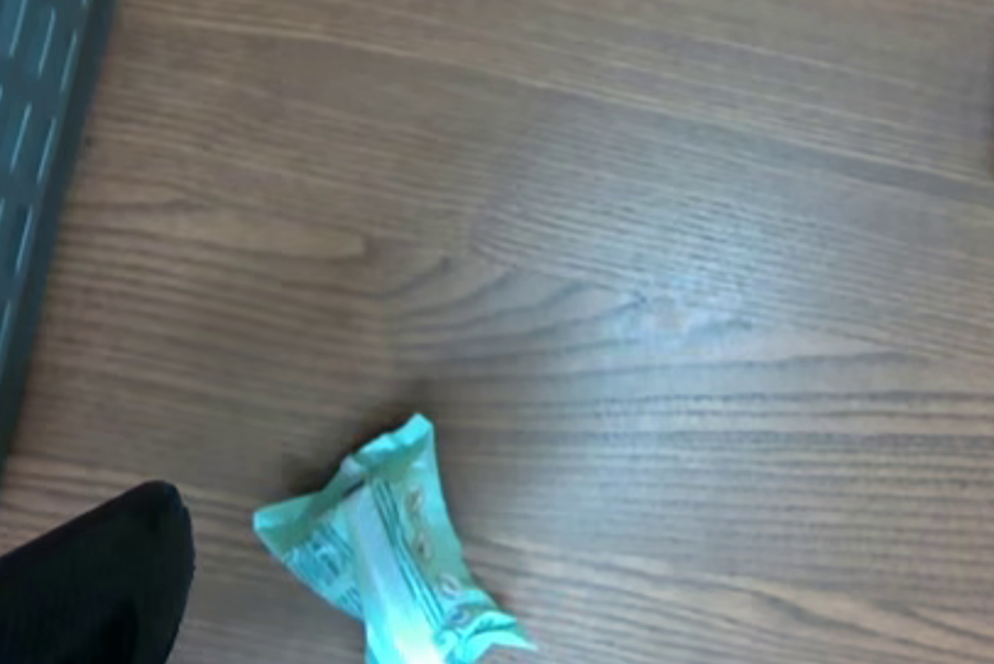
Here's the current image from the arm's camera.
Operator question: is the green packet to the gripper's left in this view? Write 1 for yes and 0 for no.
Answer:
1
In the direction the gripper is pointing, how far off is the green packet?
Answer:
About 6.3 in
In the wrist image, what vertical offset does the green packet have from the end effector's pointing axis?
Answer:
Down 6.6 in
